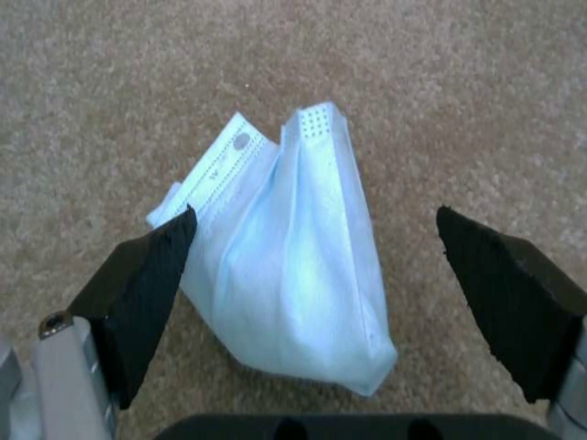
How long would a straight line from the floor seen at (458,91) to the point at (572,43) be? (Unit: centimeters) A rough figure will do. 9 cm.
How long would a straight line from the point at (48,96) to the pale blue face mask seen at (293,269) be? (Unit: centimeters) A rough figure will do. 19 cm.
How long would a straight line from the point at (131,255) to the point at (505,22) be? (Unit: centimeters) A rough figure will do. 26 cm.
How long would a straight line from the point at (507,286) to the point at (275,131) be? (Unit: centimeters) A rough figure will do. 13 cm.
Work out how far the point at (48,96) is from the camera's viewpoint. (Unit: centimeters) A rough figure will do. 19 cm.
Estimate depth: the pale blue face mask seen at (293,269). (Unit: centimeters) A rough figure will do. 10 cm.
